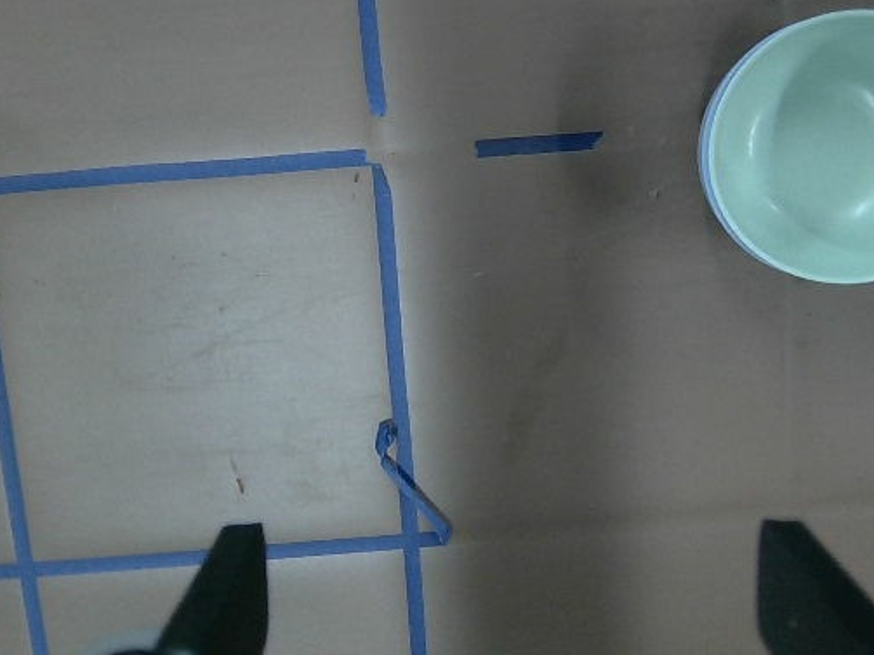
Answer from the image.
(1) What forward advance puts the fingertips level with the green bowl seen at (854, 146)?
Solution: ~31 centimeters
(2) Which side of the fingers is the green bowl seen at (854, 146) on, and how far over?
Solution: right: 22 centimeters
